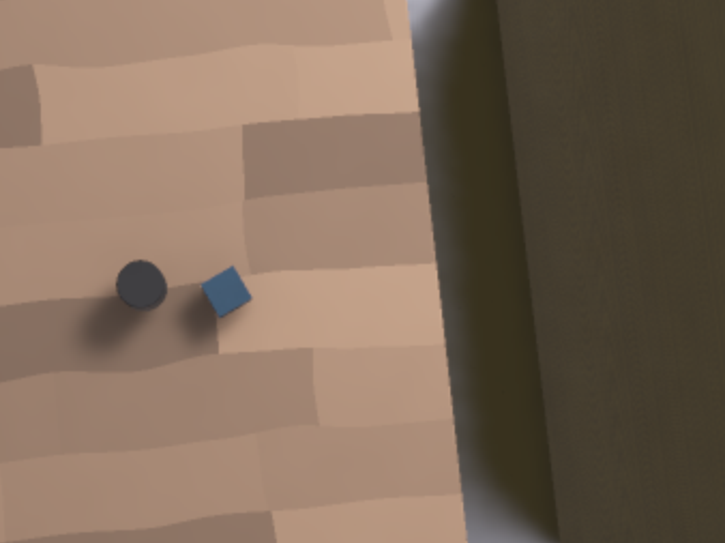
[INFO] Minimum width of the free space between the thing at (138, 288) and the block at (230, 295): 2.4cm
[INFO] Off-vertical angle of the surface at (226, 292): 90 degrees
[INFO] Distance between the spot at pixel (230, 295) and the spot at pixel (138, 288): 6.4cm
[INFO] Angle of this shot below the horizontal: 82 degrees
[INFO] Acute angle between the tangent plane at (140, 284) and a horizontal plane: 0 degrees
